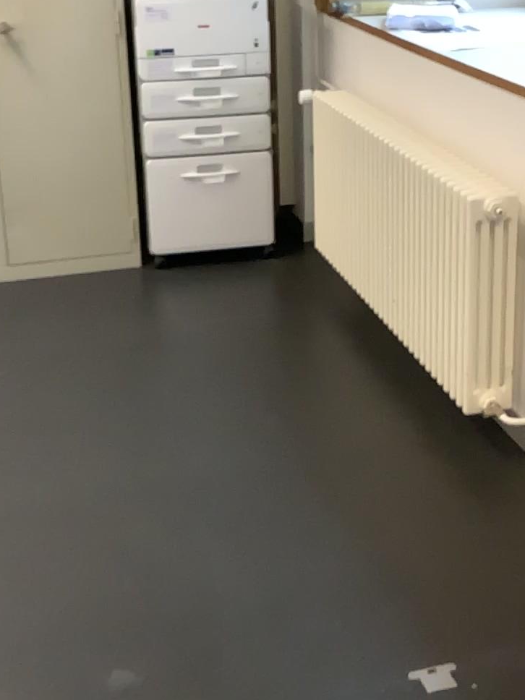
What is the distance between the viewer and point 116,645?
2.42 m

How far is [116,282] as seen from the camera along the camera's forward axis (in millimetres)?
4418

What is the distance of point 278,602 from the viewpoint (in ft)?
8.34

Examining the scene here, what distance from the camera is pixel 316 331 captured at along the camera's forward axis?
12.8 feet

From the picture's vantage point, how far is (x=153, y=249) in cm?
448

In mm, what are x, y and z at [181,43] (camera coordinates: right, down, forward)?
(-303, -1124, 4201)

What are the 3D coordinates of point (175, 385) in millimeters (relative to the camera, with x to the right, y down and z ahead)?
(-262, 105, 3556)

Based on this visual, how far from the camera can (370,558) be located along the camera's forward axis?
2668 millimetres

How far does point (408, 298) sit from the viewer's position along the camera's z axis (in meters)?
3.39

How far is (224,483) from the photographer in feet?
9.89

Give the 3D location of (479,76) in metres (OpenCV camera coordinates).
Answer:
(0.59, -0.75, 3.12)

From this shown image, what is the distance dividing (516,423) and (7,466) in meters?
1.32

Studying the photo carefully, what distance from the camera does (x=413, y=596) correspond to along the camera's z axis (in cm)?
253
